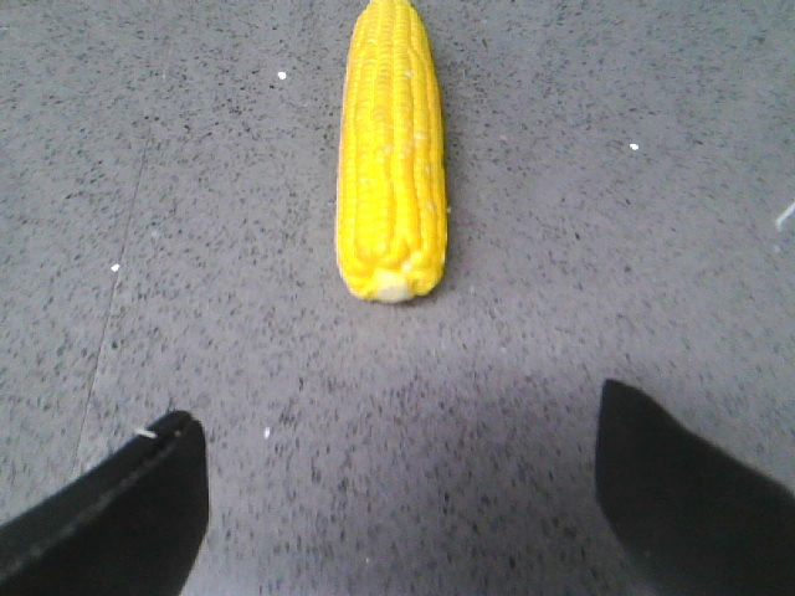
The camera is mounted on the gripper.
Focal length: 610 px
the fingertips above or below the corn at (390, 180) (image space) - Below.
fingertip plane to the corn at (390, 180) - 150 mm.
